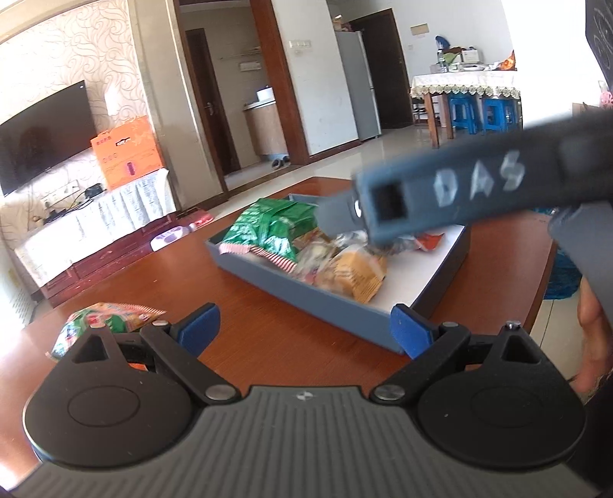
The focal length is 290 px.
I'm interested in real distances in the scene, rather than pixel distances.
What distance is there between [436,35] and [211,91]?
343.4 centimetres

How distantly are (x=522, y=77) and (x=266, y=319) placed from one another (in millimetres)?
1255

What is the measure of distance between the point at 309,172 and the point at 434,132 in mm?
1300

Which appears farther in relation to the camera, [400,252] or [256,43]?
[256,43]

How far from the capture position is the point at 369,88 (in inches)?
131.25

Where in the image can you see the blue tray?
(307, 297)

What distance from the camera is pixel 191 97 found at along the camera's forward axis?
78.53 inches

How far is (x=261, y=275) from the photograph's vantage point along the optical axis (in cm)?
29.6

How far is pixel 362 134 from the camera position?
3415mm

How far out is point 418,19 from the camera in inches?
128.36

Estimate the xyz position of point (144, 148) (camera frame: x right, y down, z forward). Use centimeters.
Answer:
(-102.5, -57.3, 154.2)

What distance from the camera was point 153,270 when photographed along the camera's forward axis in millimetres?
431

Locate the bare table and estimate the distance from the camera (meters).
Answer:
(264, 333), 0.256 meters

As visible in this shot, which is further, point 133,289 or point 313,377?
point 133,289

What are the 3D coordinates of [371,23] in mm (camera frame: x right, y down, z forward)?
(1125, -3718, 3818)

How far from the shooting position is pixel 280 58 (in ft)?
8.000

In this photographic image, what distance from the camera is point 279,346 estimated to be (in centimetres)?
23.8

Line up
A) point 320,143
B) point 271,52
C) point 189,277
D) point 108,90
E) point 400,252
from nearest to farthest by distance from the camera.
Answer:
point 400,252 → point 189,277 → point 108,90 → point 271,52 → point 320,143

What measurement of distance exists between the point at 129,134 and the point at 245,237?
65.04 inches

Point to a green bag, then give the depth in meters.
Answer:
(274, 230), 0.318 meters
